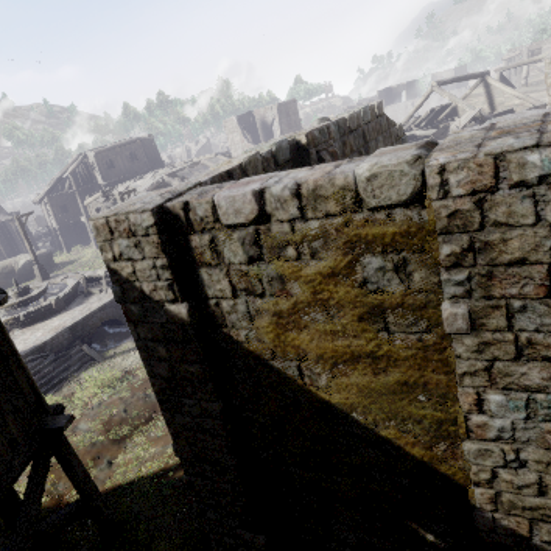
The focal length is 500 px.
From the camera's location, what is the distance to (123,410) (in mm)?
17535

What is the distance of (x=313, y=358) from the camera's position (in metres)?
6.44

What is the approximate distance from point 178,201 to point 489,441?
15.0 feet

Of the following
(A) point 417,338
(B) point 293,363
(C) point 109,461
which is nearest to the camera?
(A) point 417,338

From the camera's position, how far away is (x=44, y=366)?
20.7 meters

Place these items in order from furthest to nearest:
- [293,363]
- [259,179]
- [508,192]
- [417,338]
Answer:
[293,363]
[259,179]
[417,338]
[508,192]

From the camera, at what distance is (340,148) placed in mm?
12524

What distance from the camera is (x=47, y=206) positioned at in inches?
1896

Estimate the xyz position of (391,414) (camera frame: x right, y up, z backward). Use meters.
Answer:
(1.40, -1.72, -6.23)

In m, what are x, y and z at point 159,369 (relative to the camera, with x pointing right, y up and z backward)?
(-1.83, -1.48, -7.62)

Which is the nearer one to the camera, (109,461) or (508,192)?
(508,192)

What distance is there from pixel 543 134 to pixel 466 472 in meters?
3.88

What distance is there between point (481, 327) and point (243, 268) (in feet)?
9.30

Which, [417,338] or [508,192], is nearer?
[508,192]

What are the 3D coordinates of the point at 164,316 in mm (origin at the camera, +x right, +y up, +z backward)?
(-1622, -602, -7068)

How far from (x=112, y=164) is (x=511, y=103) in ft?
116

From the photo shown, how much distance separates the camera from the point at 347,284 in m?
5.77

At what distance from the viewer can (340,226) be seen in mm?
5580

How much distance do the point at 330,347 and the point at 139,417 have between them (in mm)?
13233

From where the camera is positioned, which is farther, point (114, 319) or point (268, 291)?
point (114, 319)

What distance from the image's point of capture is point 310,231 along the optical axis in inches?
225

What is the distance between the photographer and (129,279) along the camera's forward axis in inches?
279

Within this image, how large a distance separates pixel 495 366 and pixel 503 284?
888 mm
